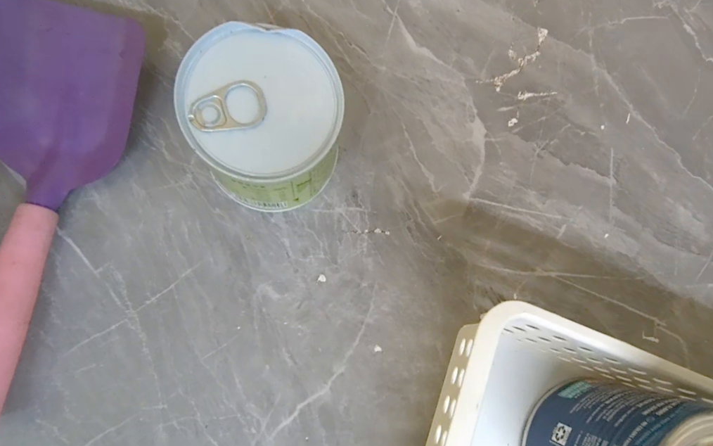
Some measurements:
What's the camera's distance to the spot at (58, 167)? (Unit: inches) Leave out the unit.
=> 10.8
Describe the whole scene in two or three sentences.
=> A short can with a pull-tab lid and a green label stands on a grey, marble-patterned surface. To its left is a spatula-like tool with a purple head and a pink handle. At the lower right, a white plastic basket with holes in its sides holds a dark blue cylindrical container.
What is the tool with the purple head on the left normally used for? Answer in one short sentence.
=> It looks like a spatula, which is normally used for turning or lifting food while cooking.
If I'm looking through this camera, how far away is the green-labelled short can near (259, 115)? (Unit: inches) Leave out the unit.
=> 9.1
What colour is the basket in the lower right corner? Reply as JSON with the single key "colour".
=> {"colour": "white"}
